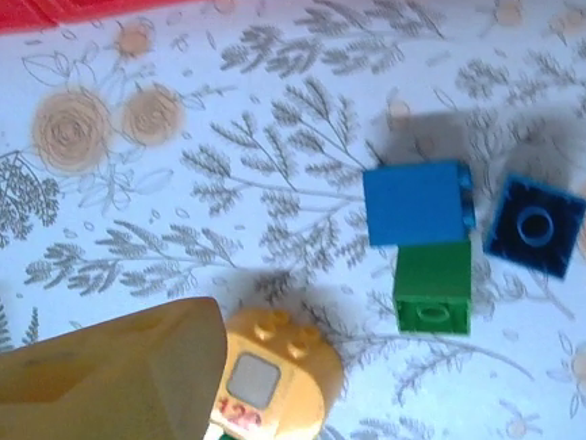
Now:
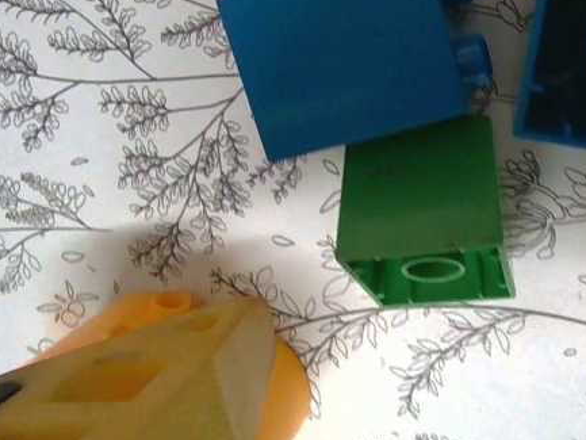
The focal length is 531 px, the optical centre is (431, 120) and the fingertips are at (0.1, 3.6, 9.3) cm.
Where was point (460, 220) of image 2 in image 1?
[451, 289]
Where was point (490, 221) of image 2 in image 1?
[465, 291]
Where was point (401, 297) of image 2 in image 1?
[411, 327]
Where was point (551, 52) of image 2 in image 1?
[502, 222]
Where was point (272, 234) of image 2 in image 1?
[342, 286]
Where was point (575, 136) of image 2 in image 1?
[508, 257]
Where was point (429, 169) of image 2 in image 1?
[439, 262]
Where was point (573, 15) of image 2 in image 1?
[512, 210]
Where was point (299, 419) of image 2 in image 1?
[334, 399]
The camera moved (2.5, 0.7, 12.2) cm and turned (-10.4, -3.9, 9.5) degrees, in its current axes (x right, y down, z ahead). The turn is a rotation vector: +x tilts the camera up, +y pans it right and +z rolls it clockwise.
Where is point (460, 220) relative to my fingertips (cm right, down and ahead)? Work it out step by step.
Match in image 1: (451, 289)
Lens distortion: small
Without the rotation = (451, 289) rotated by (10.4, 3.9, -9.5) degrees = (505, 180)
Parallax in x = 505 - 460 = 45 px
Pixels from centre = 505 - 431 = 74 px
Depth = (focal length × move right - pixels from centre × move ahead) / parallax = (531 × 2.5 - 74 × 12.2) / 45 = (1327.5 - 902.8) / 45 = 424.7 / 45 = 9.4 cm
Right of the camera = (x - centre x) × depth / focal length = (460 - 431) × 9.4 / 531 = 0.5 cm
Down from the camera = (y - centre y) × depth / focal length = (220 - 120) × 9.4 / 531 = 1.8 cm
Offset = (right, down, depth) - fingertips = (0.5, 1.8, 9.4) - (0.1, 3.6, 9.3) = (0.4, -1.8, 0.1) cm
Between the fingers? maybe
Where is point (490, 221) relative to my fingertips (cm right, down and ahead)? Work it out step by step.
Match in image 1: (465, 291)
Lens distortion: too large to triangulate
Depth ≈ 9.6 cm
Right of the camera = (x - centre x) × depth / focal length = (490 - 431) × 9.6 / 531 = 1.1 cm
Down from the camera = (y - centre y) × depth / focal length = (221 - 120) × 9.6 / 531 = 1.8 cm
Offset = (right, down, depth) - fingertips = (1.1, 1.8, 9.6) - (0.1, 3.6, 9.3) = (1.0, -1.8, 0.3) cm
Between the fingers? maybe
